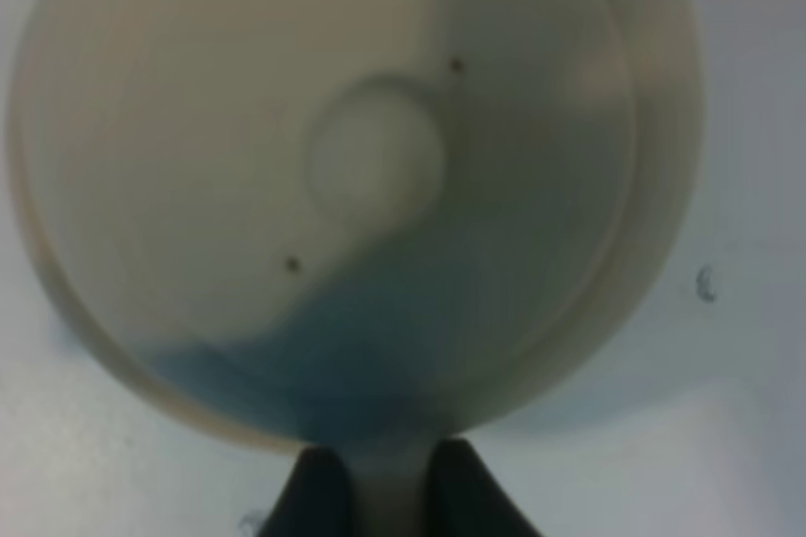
The lid knob located at x=375, y=158 is approximately 1.0 inches in width.
The z-distance from the camera to the lid knob located at x=375, y=158 is 6.0 inches.
